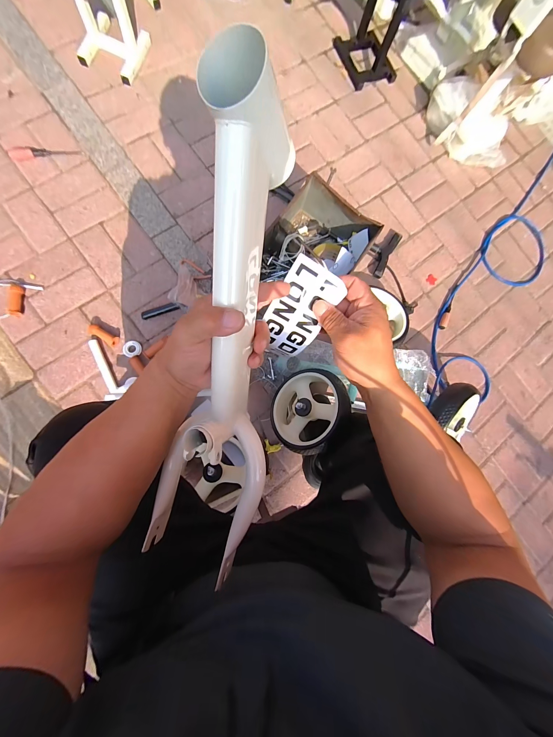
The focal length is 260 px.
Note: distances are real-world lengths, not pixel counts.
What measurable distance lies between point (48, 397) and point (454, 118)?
1.655 meters

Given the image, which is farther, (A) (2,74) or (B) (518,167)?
(B) (518,167)

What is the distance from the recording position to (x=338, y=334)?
0.970ft

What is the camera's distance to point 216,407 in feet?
0.948

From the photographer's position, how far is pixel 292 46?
989mm

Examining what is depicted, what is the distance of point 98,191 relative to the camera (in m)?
0.829

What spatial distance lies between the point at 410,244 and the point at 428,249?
0.072m

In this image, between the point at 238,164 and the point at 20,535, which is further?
the point at 20,535

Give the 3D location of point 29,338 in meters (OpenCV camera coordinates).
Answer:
(-0.697, -0.085, 0.746)

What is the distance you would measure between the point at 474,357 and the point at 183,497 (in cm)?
108.9

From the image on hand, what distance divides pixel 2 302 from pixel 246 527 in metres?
0.919

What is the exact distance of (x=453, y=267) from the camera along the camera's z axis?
101.7 centimetres

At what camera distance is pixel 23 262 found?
766 millimetres

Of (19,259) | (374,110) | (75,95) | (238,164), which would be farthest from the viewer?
(374,110)

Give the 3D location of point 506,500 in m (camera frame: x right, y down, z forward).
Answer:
(0.813, 0.467, 0.935)

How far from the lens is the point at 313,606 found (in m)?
0.284

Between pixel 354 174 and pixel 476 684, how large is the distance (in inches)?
48.95

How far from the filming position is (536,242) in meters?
1.078

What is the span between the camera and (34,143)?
0.802 meters

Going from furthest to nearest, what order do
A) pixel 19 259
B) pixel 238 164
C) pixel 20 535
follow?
pixel 19 259, pixel 20 535, pixel 238 164

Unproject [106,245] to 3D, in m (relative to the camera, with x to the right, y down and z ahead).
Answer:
(-0.522, -0.378, 0.811)

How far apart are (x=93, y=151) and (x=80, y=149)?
3.9 centimetres
